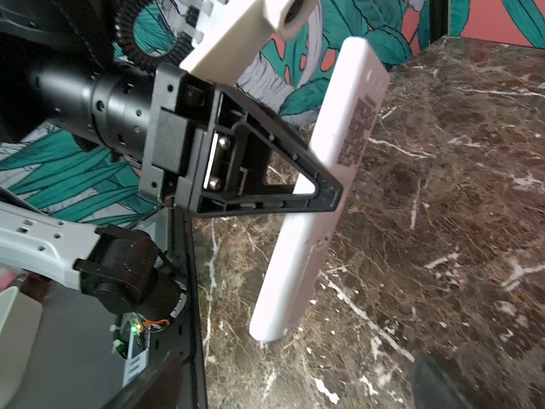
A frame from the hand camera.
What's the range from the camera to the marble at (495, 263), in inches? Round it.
Somewhere near 11 in.
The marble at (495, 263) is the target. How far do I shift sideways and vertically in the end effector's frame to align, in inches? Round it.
The gripper should go 9 in to the right and 3 in down.
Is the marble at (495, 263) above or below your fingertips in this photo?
The marble at (495, 263) appears above the fingertips in the photo.
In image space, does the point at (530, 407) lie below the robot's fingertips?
Yes.
